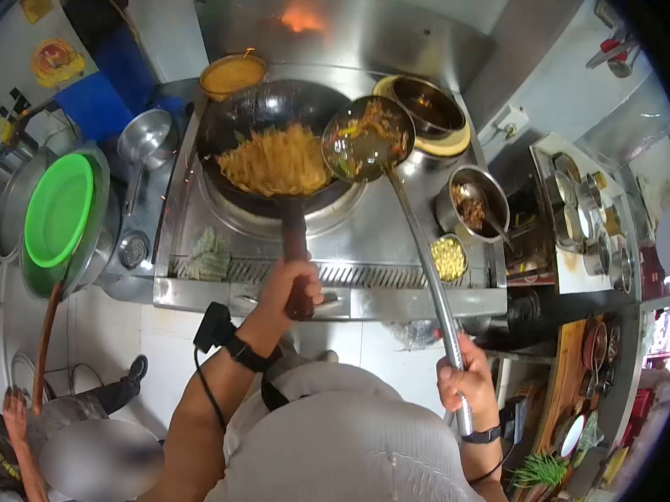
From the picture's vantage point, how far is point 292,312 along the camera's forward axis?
0.33 m

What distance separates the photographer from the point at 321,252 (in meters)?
0.57

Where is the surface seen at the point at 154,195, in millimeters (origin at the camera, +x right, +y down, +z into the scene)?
(-442, -144, 519)

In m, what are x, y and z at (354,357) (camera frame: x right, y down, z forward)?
(0.109, 0.529, 1.219)

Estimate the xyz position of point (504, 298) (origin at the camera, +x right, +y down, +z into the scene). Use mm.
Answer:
(468, 122, 590)

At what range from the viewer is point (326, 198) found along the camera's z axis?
55.8cm

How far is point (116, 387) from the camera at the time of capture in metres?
0.83

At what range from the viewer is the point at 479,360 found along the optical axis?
25.9 centimetres

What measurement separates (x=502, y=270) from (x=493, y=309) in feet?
0.37

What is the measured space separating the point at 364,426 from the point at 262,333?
177mm

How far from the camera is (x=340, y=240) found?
0.58 m

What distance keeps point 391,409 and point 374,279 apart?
357 mm

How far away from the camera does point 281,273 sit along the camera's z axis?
0.33 m

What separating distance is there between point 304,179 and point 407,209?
225 millimetres

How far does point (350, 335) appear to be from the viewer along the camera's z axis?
1244mm

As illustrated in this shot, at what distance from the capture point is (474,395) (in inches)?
9.23
